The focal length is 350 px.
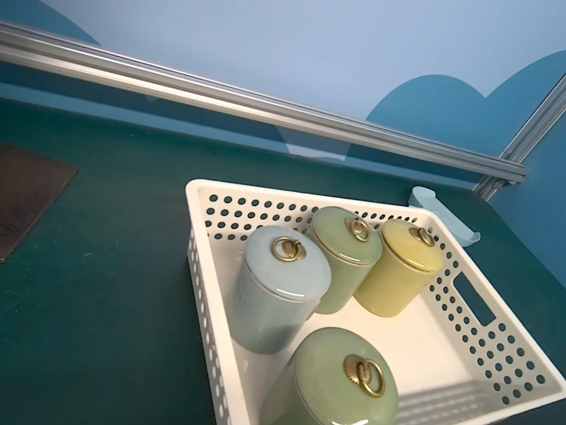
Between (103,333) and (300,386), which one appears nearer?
(300,386)

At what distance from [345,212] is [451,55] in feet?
1.394

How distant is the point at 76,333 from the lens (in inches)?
10.59

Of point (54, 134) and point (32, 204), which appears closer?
point (32, 204)

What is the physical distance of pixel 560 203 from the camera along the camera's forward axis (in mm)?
708

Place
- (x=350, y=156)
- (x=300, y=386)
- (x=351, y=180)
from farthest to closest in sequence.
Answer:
(x=350, y=156) > (x=351, y=180) > (x=300, y=386)

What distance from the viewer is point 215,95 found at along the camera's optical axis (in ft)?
1.583

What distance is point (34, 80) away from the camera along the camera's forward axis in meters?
0.446

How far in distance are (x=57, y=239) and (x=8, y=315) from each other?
0.079 m

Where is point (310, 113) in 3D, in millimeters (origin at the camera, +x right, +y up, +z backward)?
(43, 137, -546)

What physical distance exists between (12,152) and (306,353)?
1.192ft

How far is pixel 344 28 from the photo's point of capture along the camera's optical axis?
0.533 m

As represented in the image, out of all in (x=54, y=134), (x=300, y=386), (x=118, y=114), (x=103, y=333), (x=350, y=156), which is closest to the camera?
(x=300, y=386)

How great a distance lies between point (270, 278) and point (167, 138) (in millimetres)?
318

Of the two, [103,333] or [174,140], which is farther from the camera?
[174,140]

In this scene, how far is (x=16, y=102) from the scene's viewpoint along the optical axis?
447 mm

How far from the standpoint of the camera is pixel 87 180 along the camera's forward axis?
391 millimetres

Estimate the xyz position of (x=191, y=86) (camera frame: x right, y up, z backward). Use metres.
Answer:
(-0.115, 0.145, -0.465)

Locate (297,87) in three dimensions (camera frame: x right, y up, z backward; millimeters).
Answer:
(24, 179, -566)

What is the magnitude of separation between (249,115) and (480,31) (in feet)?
1.382

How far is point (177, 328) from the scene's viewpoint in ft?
0.984

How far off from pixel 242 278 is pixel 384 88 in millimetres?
466

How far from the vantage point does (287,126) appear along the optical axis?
53.9cm
